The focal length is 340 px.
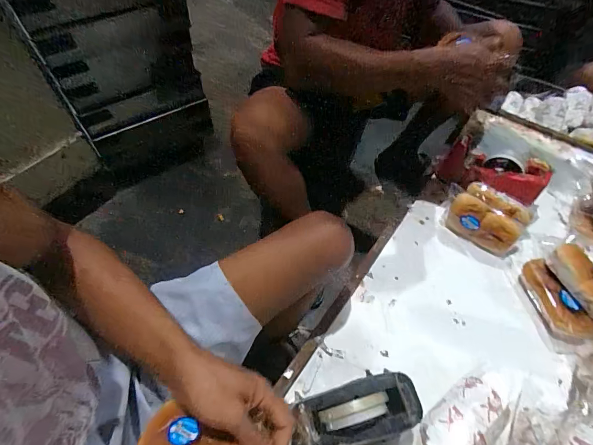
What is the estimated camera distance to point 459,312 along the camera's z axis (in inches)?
24.36

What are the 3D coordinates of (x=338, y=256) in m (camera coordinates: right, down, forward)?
(0.059, 0.047, 0.465)

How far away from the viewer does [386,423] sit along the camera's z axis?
17.05 inches

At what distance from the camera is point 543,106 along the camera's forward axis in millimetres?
1015

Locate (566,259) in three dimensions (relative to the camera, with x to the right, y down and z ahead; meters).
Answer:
(0.462, 0.063, 0.575)

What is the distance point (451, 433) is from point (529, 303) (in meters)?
0.298

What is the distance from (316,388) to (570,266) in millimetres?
473

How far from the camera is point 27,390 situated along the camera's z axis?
263 mm

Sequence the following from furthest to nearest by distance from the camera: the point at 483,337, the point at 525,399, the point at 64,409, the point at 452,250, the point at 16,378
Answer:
the point at 452,250
the point at 483,337
the point at 525,399
the point at 64,409
the point at 16,378

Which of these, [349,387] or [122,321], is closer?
[122,321]

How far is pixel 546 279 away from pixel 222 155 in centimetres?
64.2

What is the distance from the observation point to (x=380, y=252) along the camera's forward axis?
26.58 inches

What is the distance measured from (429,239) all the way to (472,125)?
38.2 cm

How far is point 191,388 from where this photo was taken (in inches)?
12.15

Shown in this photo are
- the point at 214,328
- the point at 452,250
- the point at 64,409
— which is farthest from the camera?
the point at 452,250

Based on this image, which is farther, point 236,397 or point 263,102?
point 263,102

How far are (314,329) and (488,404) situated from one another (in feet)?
0.906

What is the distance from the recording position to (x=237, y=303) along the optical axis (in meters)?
0.437

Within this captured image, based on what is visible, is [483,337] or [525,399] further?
[483,337]

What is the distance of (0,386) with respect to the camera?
0.775ft

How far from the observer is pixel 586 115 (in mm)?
974

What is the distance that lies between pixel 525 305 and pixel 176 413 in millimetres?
614

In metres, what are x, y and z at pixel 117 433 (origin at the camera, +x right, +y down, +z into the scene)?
(-0.201, 0.237, 0.377)
